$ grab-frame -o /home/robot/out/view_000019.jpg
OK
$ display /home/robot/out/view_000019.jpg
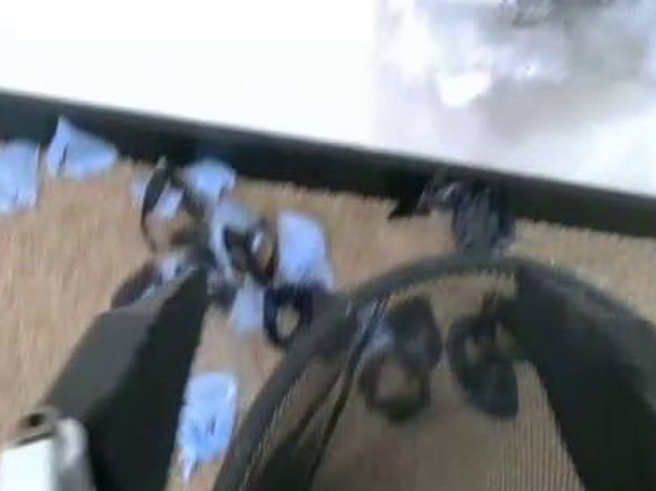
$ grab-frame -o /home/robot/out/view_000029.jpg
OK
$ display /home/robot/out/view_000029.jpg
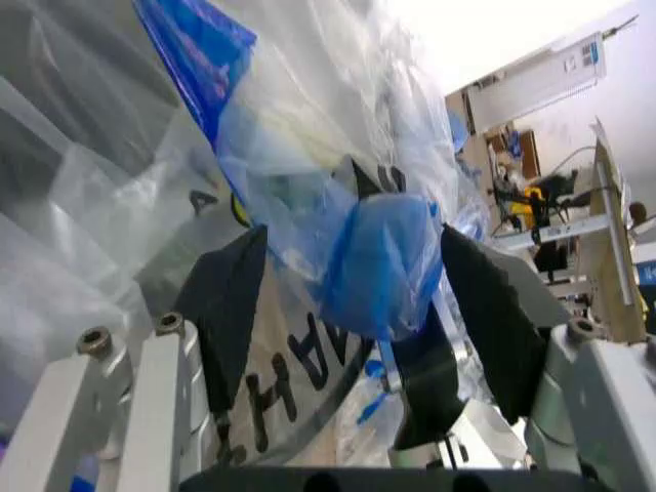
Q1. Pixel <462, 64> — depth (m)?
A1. 0.58 m

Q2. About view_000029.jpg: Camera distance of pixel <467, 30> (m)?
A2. 0.53 m

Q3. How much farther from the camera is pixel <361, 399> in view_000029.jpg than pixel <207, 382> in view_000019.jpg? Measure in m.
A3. 0.38 m

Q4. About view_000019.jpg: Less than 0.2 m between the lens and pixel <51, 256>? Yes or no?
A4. no

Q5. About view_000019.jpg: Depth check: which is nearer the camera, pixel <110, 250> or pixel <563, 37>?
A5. pixel <563, 37>

